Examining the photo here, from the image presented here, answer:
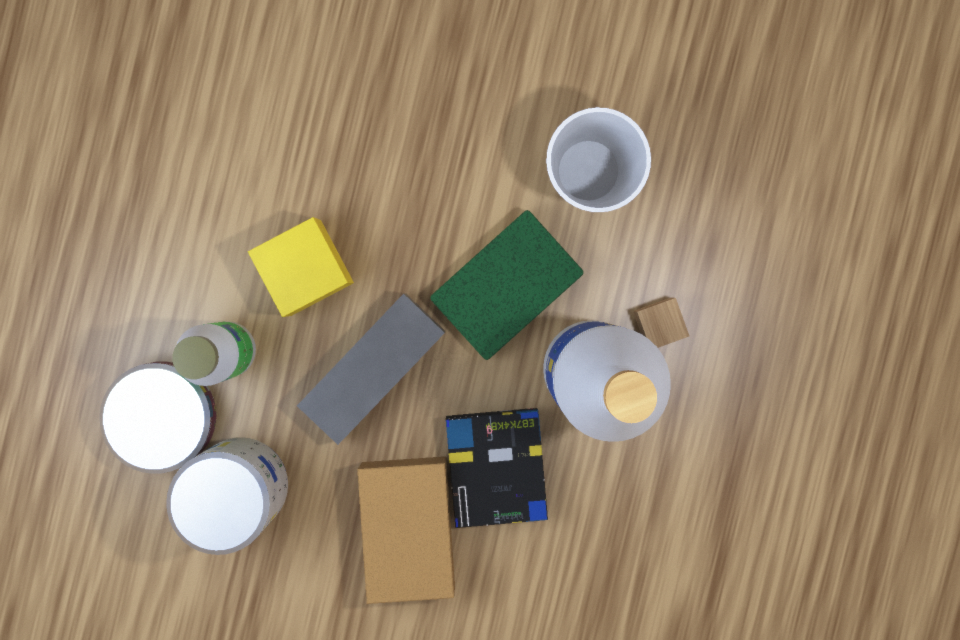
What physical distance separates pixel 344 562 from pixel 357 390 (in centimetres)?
14.4

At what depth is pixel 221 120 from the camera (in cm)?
114.7

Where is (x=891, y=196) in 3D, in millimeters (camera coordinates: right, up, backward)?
(324, 97, -1148)

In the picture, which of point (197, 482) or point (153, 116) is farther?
point (153, 116)

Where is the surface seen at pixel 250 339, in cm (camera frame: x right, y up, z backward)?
(-17.8, -1.5, -113.4)

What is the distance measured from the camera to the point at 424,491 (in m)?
1.107

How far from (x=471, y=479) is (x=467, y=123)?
0.912ft

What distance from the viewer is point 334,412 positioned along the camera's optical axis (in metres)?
1.114

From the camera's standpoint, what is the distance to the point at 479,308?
112.3 cm

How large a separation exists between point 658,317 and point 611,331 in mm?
169

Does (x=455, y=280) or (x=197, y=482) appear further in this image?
(x=455, y=280)

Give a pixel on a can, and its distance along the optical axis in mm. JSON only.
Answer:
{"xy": [156, 418], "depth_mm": 1117}

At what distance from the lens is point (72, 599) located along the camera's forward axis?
1155mm

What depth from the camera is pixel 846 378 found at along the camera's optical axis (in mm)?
1152

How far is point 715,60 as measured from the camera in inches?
45.11

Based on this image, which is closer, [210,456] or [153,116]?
[210,456]

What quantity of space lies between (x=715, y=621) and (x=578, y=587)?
112 millimetres

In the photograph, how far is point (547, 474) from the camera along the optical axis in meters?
1.153
